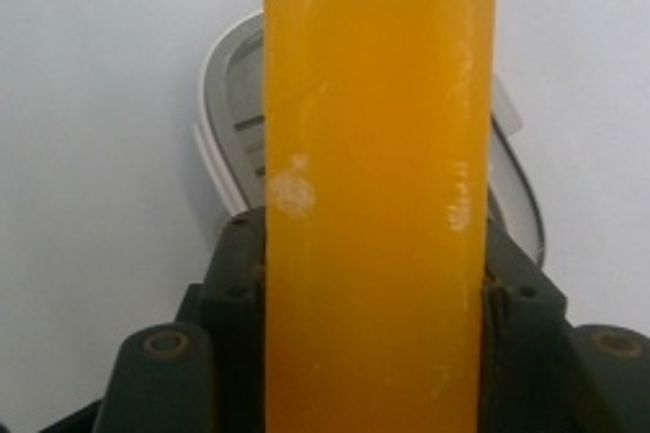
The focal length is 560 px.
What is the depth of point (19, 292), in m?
0.208
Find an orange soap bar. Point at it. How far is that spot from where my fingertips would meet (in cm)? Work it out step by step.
Where the fingertips would meet: pixel (352, 253), depth ≈ 11.2 cm
Orange soap bar: pixel (375, 21), depth ≈ 7.0 cm
Ahead = object depth - fingertip depth = 7.0 - 11.2 = -4.2 cm
Right of the fingertips ≈ 0.0 cm
Down from the fingertips ≈ -3.2 cm
Total distance = √(ahead² + right² + down²) = √((-4.2)² + 0.0² + (-3.2)²) = 5.3 cm
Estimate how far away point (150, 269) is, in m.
0.215
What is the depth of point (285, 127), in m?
0.073
